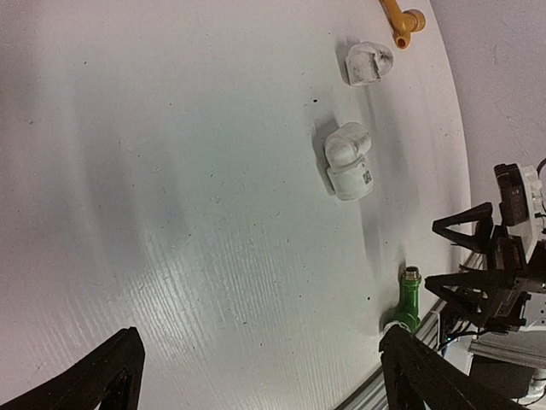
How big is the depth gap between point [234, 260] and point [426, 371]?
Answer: 5.6 in
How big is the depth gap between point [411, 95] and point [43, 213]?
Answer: 9.4 in
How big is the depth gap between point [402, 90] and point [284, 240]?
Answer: 4.8 in
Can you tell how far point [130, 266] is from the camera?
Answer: 6.5 in
